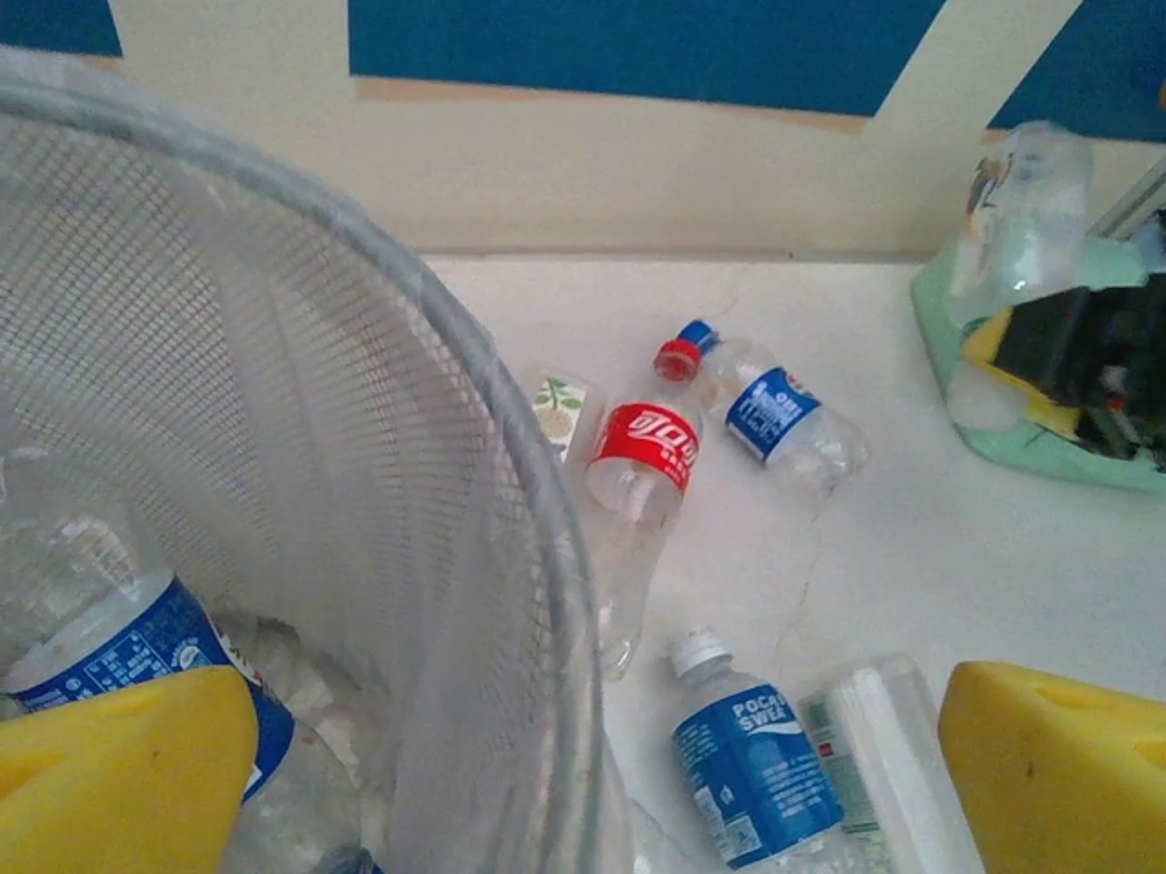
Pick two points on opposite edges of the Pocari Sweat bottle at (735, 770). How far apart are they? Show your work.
Actual span ~ 6.1 cm
Edge pixels: (692, 791), (805, 739)
Span in the image = sqrt((805 - 692)**2 + (791 - 739)**2) = 124 px
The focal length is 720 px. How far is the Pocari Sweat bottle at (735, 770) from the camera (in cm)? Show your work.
Distance from the camera = focal length * actual span / span in the image = 720 * 6.1 / 124 = 35.4 cm
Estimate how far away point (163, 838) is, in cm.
7.7
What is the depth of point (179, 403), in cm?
22.7
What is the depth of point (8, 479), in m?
0.225
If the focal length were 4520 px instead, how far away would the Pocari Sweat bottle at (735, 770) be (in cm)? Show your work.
Distance from the camera = focal length * actual span / span in the image = 4520 * 6.1 / 124 = 222.4 cm
